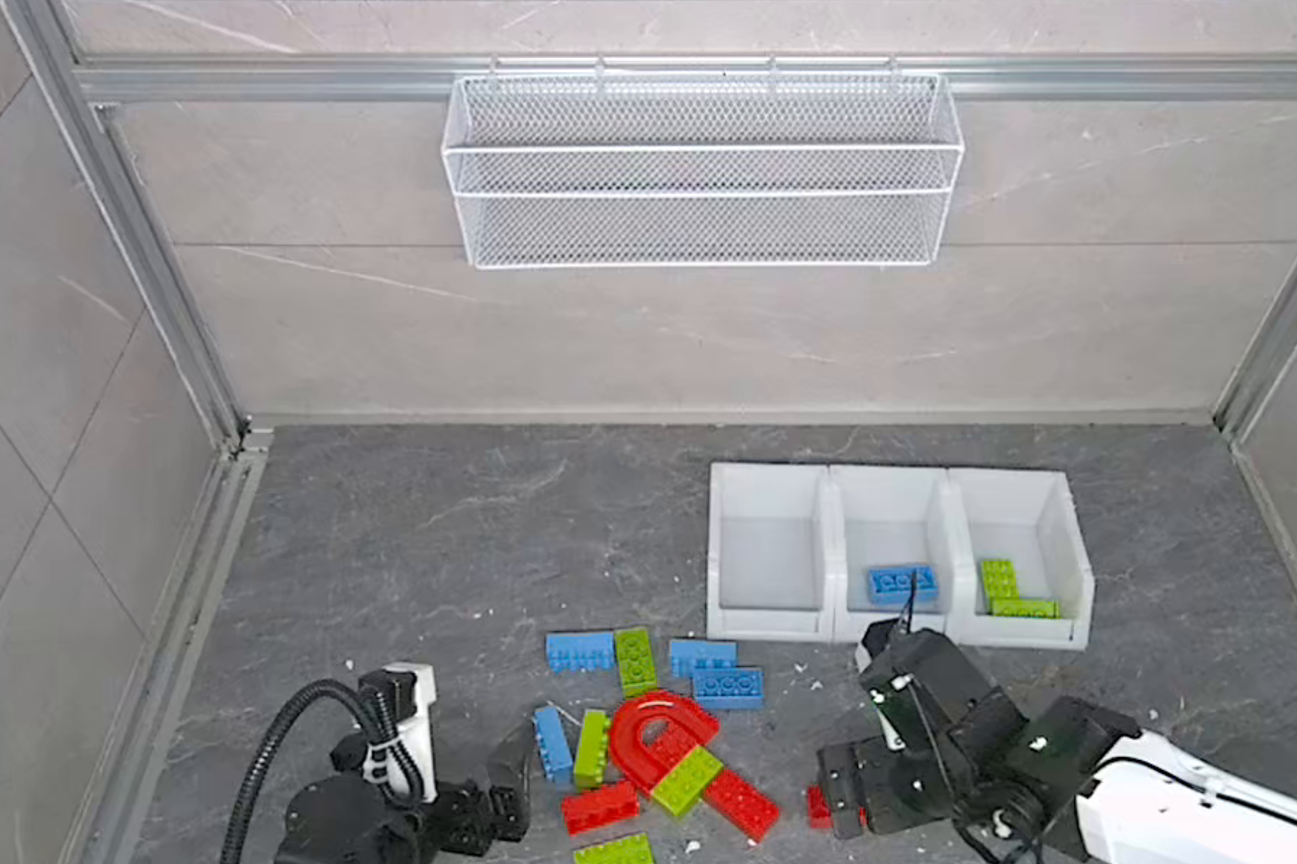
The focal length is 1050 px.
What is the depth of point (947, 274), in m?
1.122
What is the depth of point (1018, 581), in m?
1.090
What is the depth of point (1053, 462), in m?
1.203
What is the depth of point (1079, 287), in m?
1.133
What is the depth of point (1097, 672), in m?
1.021
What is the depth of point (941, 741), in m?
0.645
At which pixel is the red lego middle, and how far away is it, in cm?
(751, 811), 91.5 cm
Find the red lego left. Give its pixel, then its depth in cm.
(608, 802), 91.9 cm
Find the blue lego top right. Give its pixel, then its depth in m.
(721, 689), 0.987 m
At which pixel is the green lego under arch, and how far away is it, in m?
(688, 782), 0.930 m
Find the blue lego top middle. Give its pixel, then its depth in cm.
(685, 656), 99.6 cm
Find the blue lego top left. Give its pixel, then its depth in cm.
(571, 650), 100.6 cm
